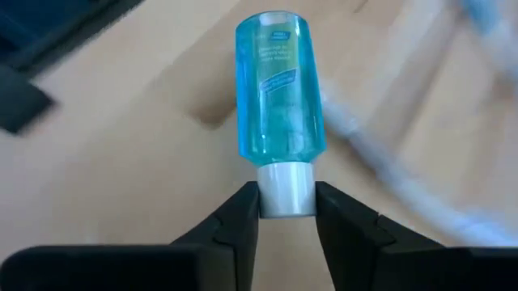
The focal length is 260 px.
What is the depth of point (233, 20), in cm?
18.2
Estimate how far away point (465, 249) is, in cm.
3.7
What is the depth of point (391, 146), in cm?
16.3
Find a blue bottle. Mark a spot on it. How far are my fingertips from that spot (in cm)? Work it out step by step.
Where the fingertips would meet: pixel (285, 190), depth ≈ 10.9 cm
Blue bottle: pixel (281, 133), depth ≈ 9.7 cm
Forward = object depth - fingertip depth = 9.7 - 10.9 = -1.2 cm
Right of the fingertips ≈ -0.3 cm
Down from the fingertips ≈ -2.3 cm
Straight-line distance = √(forward² + right² + down²) = √((-1.2)² + (-0.3)² + (-2.3)²) = 2.6 cm
